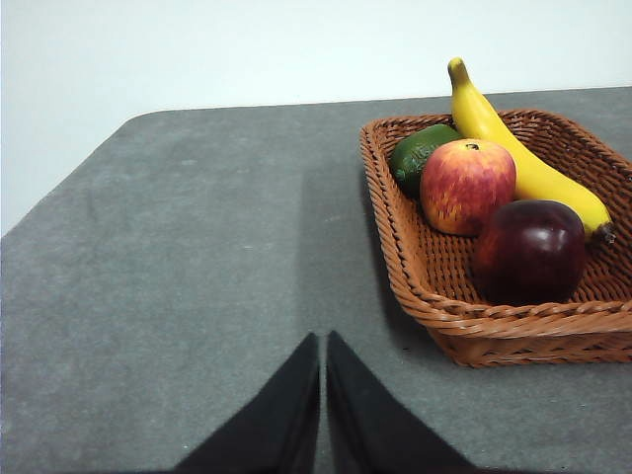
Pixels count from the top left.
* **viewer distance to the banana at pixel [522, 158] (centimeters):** 36
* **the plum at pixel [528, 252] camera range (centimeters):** 25
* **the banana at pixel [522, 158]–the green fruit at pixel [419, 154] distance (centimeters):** 8
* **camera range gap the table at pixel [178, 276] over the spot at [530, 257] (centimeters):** 9
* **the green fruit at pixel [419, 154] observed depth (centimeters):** 38
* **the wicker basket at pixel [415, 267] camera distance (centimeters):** 25
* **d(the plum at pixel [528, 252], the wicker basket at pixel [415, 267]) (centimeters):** 6
